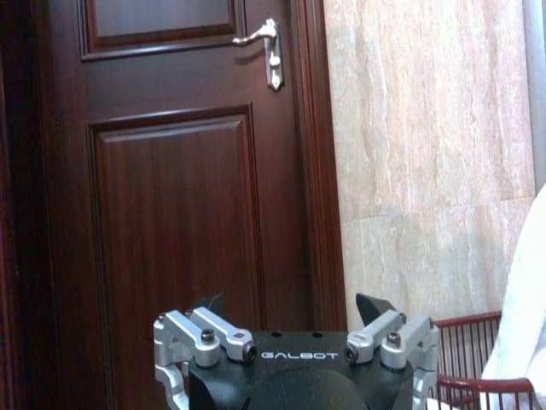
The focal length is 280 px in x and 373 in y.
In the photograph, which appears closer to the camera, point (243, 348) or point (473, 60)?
point (243, 348)

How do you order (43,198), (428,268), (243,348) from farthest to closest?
(43,198), (428,268), (243,348)

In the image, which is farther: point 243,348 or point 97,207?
point 97,207

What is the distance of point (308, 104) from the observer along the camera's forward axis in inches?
25.67

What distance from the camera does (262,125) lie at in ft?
2.49

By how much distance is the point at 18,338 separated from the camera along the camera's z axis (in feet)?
2.12

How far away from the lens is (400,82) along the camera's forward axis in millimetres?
667

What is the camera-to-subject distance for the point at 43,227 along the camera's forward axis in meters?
0.72

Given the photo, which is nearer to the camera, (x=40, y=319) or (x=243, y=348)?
(x=243, y=348)

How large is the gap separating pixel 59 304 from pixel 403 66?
992 millimetres

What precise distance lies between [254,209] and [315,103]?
261mm

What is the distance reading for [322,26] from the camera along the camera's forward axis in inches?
25.58

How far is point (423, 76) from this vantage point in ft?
2.19

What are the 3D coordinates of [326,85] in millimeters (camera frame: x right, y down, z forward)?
(118, -215, 647)

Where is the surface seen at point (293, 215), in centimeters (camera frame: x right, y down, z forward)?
(5.0, 1.3, 75.8)

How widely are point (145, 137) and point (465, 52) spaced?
0.83 metres

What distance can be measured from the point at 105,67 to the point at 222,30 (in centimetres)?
32.2

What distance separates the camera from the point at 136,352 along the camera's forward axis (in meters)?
0.75

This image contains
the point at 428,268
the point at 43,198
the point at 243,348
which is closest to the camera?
the point at 243,348

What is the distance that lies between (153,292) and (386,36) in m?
0.77

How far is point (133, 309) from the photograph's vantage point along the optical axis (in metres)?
0.75

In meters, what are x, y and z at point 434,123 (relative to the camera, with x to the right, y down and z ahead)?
(0.382, -0.154, 0.665)

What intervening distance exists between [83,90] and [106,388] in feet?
1.99
